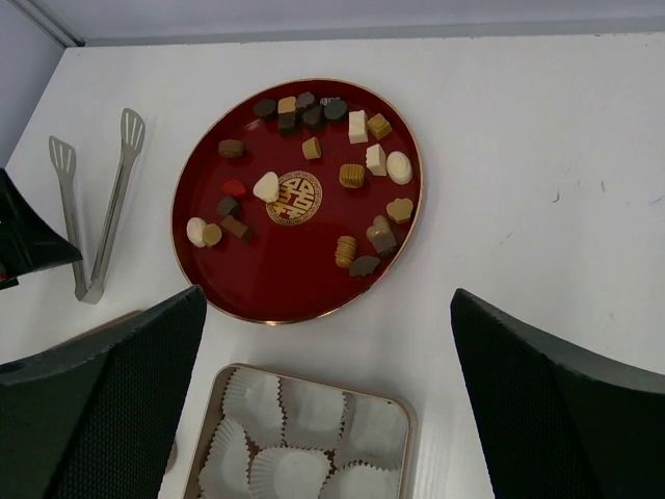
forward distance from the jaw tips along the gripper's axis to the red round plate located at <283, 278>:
17.6 cm
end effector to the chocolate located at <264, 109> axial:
38.4 cm
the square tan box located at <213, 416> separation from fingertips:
29.2 cm
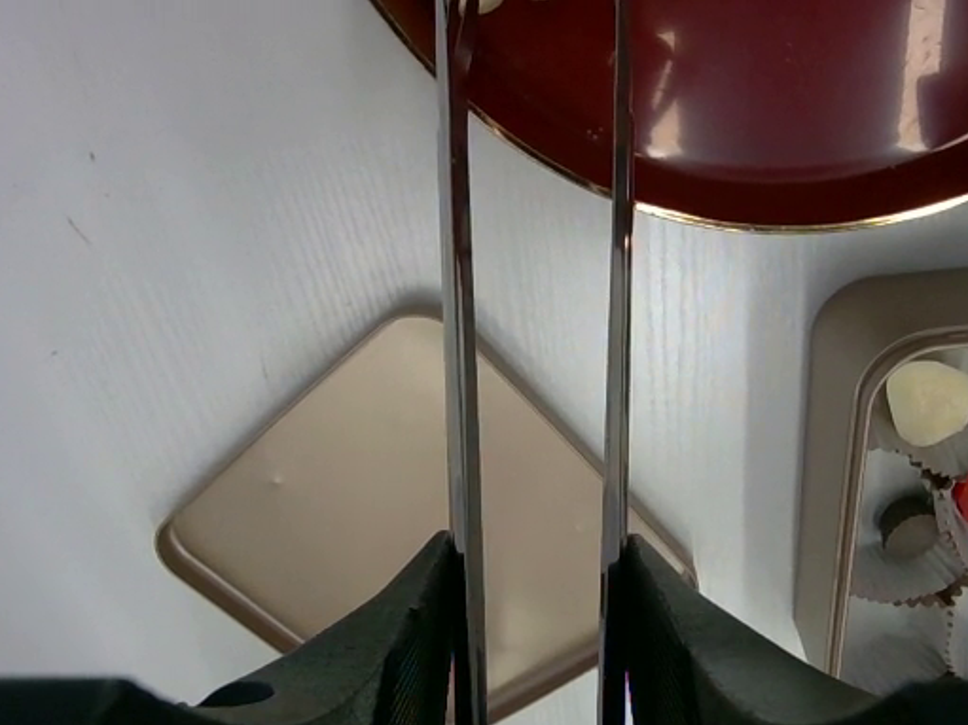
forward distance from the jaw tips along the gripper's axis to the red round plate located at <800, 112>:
15.2 cm
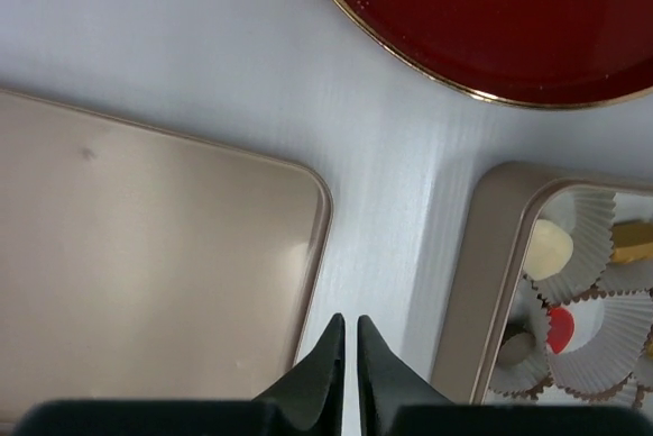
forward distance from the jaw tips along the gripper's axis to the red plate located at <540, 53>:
14.0 cm
